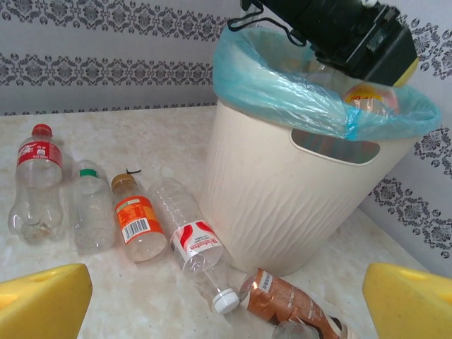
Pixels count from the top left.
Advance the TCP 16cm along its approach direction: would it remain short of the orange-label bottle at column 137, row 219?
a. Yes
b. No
a
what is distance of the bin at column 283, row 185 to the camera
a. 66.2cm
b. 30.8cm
b
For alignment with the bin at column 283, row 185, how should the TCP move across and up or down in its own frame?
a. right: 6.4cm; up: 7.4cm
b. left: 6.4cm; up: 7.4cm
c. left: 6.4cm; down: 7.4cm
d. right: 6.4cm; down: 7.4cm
d
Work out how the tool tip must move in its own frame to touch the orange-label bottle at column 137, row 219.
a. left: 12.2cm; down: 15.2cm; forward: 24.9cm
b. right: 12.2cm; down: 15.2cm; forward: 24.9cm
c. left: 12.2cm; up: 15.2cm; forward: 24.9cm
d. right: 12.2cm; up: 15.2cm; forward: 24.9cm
a
